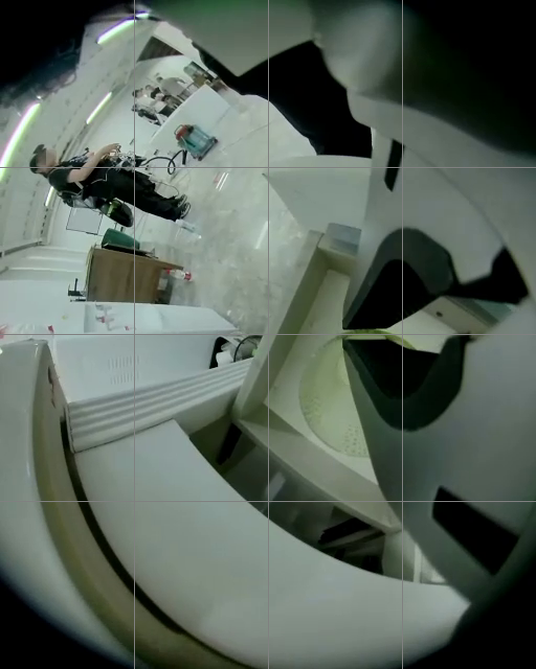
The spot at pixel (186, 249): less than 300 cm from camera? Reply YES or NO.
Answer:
YES
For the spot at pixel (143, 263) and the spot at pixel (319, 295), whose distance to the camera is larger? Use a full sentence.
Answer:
Of the spot at pixel (143, 263) and the spot at pixel (319, 295), the one sitting further away is the spot at pixel (143, 263).
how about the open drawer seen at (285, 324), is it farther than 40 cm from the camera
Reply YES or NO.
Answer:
NO
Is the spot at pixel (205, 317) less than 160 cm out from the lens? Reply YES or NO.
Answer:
YES
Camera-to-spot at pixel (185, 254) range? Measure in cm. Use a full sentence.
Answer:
Relative to the camera, the spot at pixel (185, 254) sits at a depth of 125.9 cm.
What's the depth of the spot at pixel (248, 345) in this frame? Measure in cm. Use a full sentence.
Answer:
Relative to the camera, the spot at pixel (248, 345) sits at a depth of 72.8 cm.
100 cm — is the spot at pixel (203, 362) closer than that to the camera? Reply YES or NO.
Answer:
YES
